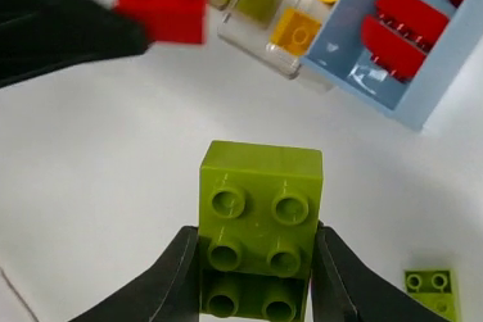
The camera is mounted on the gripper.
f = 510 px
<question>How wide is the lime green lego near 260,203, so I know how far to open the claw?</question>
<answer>3.1cm</answer>
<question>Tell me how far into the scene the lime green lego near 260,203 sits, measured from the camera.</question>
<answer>13.1cm</answer>
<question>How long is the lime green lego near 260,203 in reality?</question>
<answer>4.8cm</answer>
